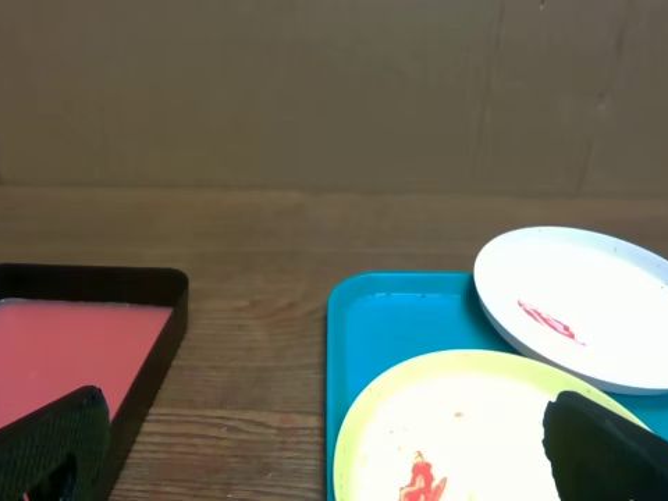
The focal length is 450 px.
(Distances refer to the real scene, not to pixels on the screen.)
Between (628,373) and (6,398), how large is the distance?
42.7 cm

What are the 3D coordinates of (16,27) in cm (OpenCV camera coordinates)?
(-38.7, -27.2, 54.0)

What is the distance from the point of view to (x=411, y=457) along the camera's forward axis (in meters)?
0.264

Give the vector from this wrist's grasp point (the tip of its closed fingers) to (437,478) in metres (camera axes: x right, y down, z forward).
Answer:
(0.060, 0.094, 0.158)

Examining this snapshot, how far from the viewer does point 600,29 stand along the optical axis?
519 millimetres

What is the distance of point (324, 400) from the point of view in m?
0.307

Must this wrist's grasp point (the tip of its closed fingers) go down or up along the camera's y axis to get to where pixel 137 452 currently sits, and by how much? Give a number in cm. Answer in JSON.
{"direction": "down", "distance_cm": 8.8}

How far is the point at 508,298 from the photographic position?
0.377m

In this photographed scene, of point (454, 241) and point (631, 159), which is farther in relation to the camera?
point (631, 159)

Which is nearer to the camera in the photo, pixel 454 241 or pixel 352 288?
pixel 352 288

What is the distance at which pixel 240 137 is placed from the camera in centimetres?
59.5

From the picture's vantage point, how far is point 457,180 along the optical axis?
24.12 inches

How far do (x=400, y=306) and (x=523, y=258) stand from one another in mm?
125

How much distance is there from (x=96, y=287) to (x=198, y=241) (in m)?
0.136

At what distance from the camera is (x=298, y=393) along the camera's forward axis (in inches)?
12.26

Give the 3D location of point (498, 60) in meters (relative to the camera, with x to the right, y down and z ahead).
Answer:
(0.196, -0.227, 0.539)

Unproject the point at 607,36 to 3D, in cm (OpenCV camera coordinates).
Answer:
(31.7, -24.7, 52.3)

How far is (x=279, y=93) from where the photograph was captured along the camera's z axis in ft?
1.860

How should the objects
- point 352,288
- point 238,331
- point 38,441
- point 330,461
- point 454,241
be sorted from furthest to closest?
point 454,241 → point 352,288 → point 238,331 → point 330,461 → point 38,441

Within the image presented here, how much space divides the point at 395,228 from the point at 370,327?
184 millimetres

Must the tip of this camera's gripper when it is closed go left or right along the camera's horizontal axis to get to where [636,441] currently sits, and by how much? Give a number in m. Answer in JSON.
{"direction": "right", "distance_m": 0.050}

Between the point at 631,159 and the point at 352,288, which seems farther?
the point at 631,159

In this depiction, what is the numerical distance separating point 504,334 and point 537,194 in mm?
355

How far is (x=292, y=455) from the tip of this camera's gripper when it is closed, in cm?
19.7

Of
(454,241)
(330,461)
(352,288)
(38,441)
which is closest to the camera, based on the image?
(38,441)

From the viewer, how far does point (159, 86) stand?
56.8 cm

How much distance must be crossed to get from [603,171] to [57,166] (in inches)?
29.32
